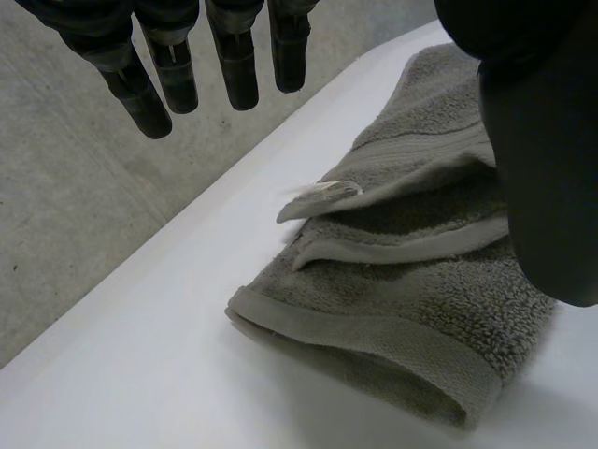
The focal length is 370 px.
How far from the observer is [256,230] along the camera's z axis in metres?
0.429

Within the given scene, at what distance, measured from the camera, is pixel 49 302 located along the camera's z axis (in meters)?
0.573

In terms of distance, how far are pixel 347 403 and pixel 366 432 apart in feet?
0.063

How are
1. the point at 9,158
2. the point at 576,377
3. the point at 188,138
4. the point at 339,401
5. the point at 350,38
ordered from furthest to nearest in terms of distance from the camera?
1. the point at 350,38
2. the point at 188,138
3. the point at 9,158
4. the point at 339,401
5. the point at 576,377

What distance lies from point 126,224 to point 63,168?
12.9 centimetres

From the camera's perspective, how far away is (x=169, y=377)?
0.295 metres

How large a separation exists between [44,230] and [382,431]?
0.593m

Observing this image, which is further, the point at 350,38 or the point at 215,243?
the point at 350,38

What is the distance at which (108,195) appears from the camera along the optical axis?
61.3 cm

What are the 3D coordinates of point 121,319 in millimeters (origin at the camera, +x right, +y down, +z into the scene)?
(-216, 111, 442)

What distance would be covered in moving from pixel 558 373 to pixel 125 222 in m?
0.630

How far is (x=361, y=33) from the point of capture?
0.917 metres

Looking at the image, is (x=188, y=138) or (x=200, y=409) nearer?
(x=200, y=409)

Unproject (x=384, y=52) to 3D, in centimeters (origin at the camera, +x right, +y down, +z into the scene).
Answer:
(18.1, -37.5, 78.3)

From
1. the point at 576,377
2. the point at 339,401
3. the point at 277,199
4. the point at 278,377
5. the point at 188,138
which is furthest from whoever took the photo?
the point at 188,138

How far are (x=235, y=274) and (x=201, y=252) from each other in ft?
0.397

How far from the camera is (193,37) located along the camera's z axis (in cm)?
67.7

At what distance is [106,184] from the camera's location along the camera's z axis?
0.609m

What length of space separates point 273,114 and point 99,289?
476 millimetres

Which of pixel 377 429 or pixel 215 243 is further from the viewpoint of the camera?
pixel 215 243

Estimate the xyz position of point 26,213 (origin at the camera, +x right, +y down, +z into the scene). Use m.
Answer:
(-0.413, -0.021, 0.549)

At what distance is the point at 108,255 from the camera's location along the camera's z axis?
2.027 feet

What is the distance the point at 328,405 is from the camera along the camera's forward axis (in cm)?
19.5
